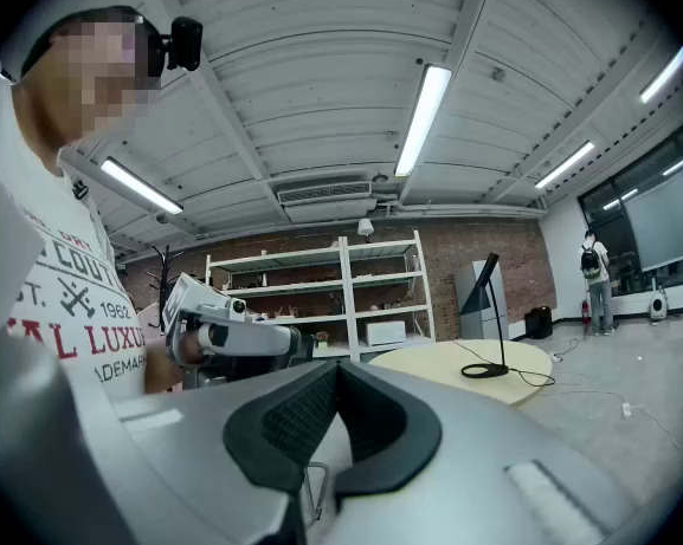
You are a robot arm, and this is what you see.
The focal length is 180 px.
**Question:** Is pixel (x=488, y=207) located more distant from the camera compared to pixel (x=208, y=132)? (yes/no)
**Answer:** yes

**Question:** Distance of pixel (x=403, y=189) relative to pixel (x=477, y=190)? Give it in feet. Roughly is fine. Write numbers in words.
**Answer:** six feet

**Question:** Estimate the camera's range to pixel (x=403, y=189). Give it in feet. Roughly is fine. Write numbers in words.
**Answer:** eight feet

**Question:** Determine the distance from pixel (x=302, y=281) to pixel (x=298, y=211). Give it in feet. Roughly is fine. Write numbers in words.
**Answer:** four feet

**Question:** Quick one: depth of pixel (x=477, y=190)? Give it in feet. Roughly is fine. Write numbers in words.
**Answer:** nine feet

